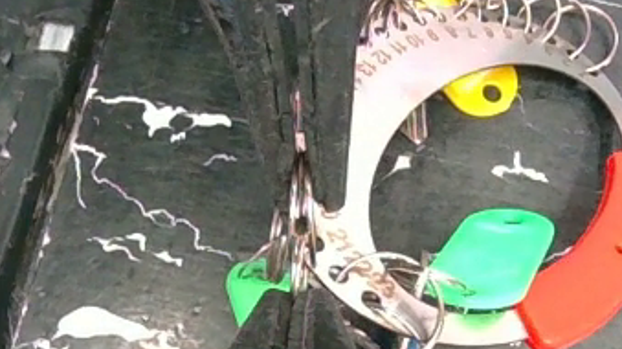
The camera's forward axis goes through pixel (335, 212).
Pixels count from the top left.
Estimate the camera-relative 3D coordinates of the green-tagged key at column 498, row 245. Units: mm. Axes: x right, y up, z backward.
36, -7, -176
